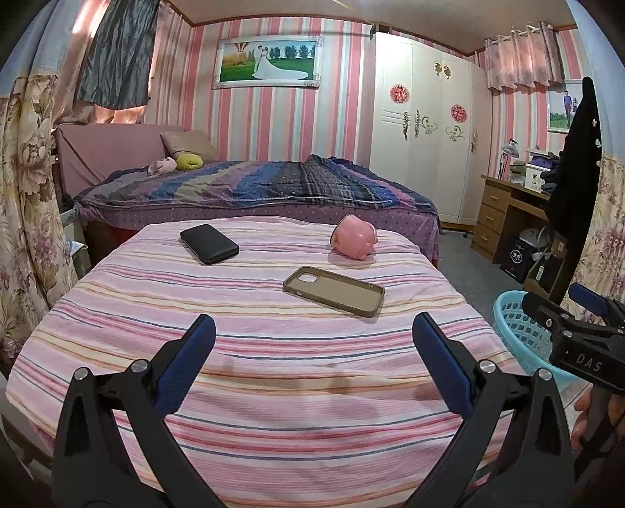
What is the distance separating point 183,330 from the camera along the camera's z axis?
0.843 feet

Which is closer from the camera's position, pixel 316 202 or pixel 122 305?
pixel 122 305

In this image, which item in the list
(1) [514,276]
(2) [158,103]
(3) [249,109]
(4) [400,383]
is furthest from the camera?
(3) [249,109]

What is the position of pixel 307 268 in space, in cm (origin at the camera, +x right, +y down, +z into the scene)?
(-0.9, 3.4, 41.7)

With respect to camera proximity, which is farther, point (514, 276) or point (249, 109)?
point (249, 109)

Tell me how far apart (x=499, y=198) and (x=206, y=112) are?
3.37 metres

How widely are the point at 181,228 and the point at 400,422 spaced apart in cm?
59.6

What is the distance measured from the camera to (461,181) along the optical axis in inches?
91.67

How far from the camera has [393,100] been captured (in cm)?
201.5

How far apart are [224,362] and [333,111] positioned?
2987 millimetres

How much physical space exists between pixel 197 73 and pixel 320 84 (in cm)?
162.3

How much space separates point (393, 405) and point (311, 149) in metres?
2.93

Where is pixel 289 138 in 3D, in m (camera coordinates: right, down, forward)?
(-0.276, -1.336, 2.712)

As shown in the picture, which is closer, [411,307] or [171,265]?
[411,307]

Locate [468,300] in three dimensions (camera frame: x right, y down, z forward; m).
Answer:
(0.938, 0.312, 1.210)

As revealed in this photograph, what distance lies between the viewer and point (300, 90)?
2.47 m

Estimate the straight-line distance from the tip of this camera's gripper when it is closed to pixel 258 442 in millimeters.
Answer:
131

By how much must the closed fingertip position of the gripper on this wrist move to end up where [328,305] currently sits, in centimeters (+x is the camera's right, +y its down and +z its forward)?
(2.3, 4.5, 20.5)

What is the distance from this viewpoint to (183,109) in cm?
243.3

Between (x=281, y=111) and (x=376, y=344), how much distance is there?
9.640ft

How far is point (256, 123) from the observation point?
261.5cm

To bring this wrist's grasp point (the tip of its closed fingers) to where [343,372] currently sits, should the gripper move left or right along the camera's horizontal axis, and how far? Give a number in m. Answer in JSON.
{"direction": "right", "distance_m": 0.031}

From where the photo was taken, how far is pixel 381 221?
3.419 ft

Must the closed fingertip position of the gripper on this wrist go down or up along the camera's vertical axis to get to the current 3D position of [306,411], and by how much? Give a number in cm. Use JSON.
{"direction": "down", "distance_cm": 11.0}

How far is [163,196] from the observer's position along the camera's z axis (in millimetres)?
1013

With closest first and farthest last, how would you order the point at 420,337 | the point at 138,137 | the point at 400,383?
the point at 420,337, the point at 400,383, the point at 138,137

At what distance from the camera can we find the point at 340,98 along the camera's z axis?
252.5cm
